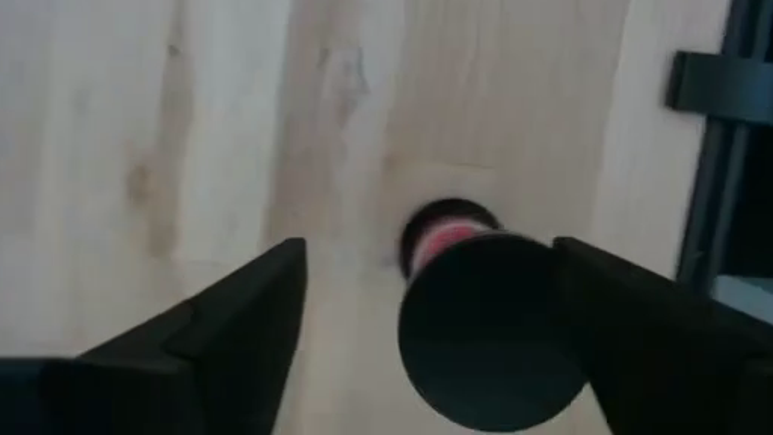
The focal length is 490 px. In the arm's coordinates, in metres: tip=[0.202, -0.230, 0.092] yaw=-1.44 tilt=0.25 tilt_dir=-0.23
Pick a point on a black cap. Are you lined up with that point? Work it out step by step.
Black cap: pixel (488, 333)
Going straight down, the gripper lands at: (426, 253)
Gap right in the image: about 0.013 m
Gap up in the image: about -0.017 m
Image right, in the arm's axes = (cos(yaw), sin(yaw)) = (cos(-1.44), sin(-1.44)) = (0.130, -0.991)
Image up, in the arm's axes = (-sin(yaw), cos(yaw)) = (0.991, 0.130)
Move = gap right * image right + gap up * image up = 0.013 * (0.130, -0.991) + (-0.017) * (0.991, 0.130) = (-0.015, -0.015) m
New position = tip + move = (0.202, -0.230) + (-0.015, -0.015) = (0.187, -0.245) m
Distance to move = sqrt((-0.015)^2 + (-0.015)^2) = 0.021 m
Lined up (within 0.02 m)? 0.021 >= 0.02, so no
